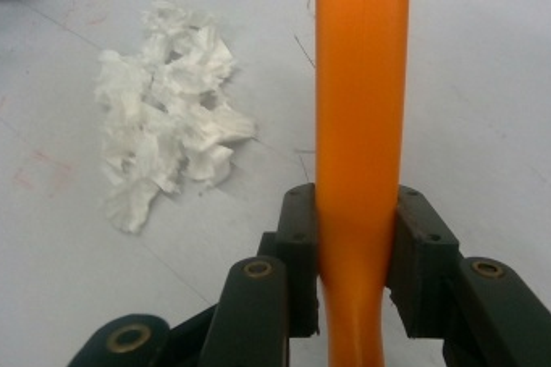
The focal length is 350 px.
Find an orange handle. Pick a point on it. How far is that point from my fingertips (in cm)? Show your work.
Where the fingertips would meet: pixel (347, 214), depth: about 11.2 cm
Orange handle: pixel (361, 25), depth: about 7.8 cm
Forward = object depth - fingertip depth = 7.8 - 11.2 = -3.4 cm
Right of the fingertips: about 0.0 cm
Down from the fingertips: about -4.4 cm
Distance = sqrt(forward^2 + right^2 + down^2) = sqrt((-3.4)^2 + 0.0^2 + (-4.4)^2) = 5.6 cm
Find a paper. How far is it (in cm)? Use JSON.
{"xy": [173, 123], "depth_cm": 23.5}
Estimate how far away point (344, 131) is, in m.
0.084
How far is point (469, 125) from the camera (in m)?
0.193
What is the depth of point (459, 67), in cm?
20.6
